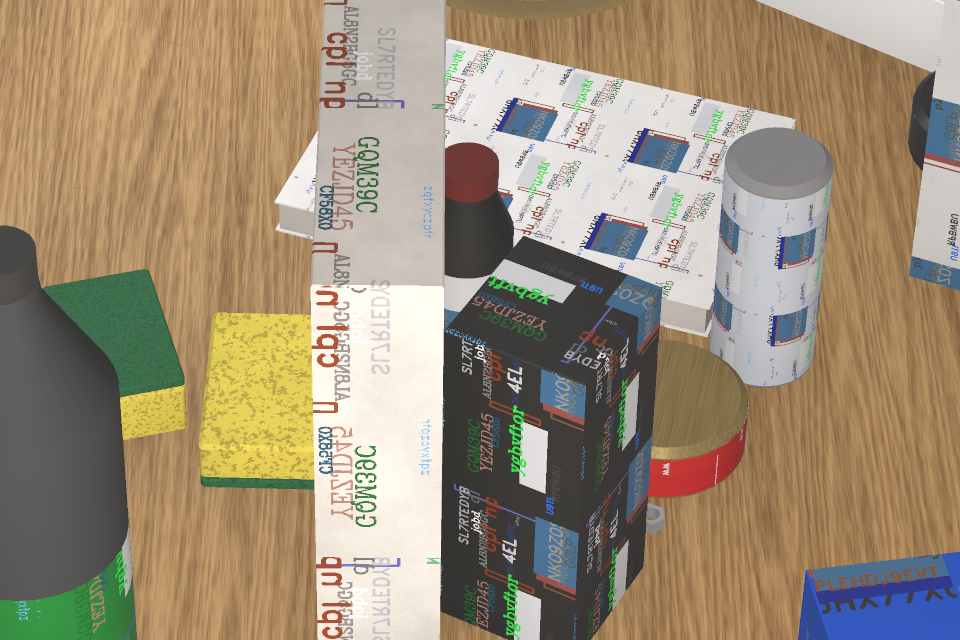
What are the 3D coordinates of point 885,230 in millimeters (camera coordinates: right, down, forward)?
(216, -48, 1917)

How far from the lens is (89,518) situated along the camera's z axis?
1485 millimetres

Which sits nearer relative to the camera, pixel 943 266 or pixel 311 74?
pixel 943 266

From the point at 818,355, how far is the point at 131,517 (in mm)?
364

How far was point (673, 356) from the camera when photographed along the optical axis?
1.79m

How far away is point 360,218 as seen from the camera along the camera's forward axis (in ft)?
4.78

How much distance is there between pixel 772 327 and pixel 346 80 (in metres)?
0.35

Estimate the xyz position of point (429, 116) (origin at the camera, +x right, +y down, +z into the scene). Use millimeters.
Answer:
(-21, -85, 1506)

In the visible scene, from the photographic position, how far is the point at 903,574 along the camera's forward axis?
5.315 feet

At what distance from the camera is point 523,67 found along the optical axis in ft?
6.50

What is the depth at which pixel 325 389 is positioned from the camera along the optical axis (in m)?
1.47

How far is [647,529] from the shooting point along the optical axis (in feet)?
5.73

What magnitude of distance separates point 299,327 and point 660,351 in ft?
0.60

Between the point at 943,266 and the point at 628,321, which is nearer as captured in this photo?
the point at 628,321

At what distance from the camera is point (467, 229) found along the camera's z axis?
1747 mm

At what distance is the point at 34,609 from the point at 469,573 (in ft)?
0.83

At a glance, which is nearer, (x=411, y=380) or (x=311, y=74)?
(x=411, y=380)
